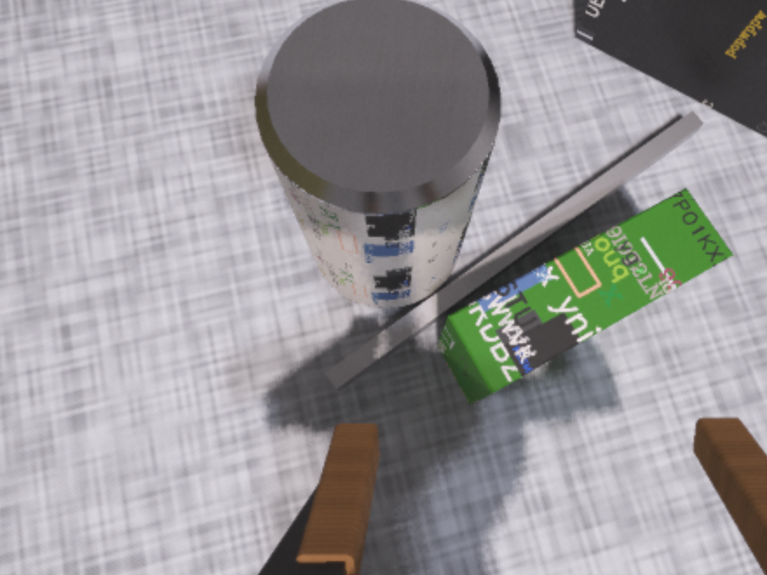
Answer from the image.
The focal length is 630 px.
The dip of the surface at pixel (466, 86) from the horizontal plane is 0 deg.
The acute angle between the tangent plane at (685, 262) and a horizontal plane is 0 deg.
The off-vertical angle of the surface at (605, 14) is 0 deg.
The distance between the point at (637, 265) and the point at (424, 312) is 9 centimeters.
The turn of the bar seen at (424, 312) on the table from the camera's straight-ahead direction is 60 deg.
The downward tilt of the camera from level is 76 deg.
